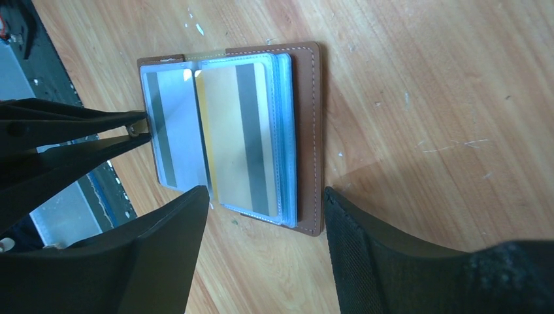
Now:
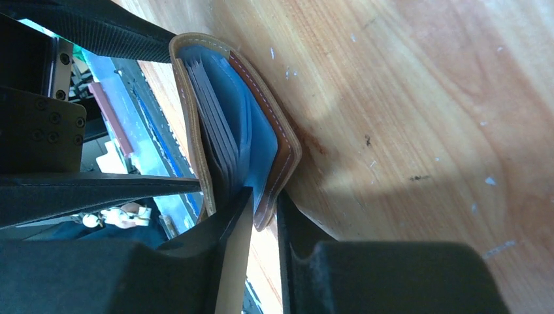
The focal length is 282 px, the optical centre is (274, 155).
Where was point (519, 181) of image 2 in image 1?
[350, 153]
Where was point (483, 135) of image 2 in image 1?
[336, 132]
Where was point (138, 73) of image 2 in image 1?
[66, 85]
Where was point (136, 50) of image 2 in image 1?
moved
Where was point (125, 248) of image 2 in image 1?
on the gripper
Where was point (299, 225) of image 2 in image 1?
on the gripper
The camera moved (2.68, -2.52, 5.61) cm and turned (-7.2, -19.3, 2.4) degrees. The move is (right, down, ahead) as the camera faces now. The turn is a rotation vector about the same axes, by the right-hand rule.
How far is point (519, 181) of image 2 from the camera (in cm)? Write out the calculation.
Same point in image 1: (350, 153)
Lens distortion: small
Without the rotation = (350, 153) rotated by (7.2, 19.3, -2.4) degrees = (468, 108)
Parallax in y = 108 − 181 = -73 px
Pixels from centre = 108 − 155 = -47 px
Depth = (focal length × move down − pixels from centre × move ahead) / parallax = (282 × (-2.52) − (-47) × 5.61) / (-73) = (-710.64 − (-263.67)) / (-73) = -446.97 / (-73) = 6.1 cm
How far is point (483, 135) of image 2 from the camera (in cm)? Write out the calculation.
Same point in image 1: (336, 132)
Lens distortion: small
Without the rotation = (336, 132) rotated by (7.2, 19.3, -2.4) degrees = (449, 84)
Parallax in y = 84 − 135 = -51 px
Pixels from centre = 84 − 155 = -71 px
Depth = (focal length × move down − pixels from centre × move ahead) / parallax = (282 × (-2.52) − (-71) × 5.61) / (-51) = (-710.64 − (-398.31)) / (-51) = -312.33 / (-51) = 6.1 cm
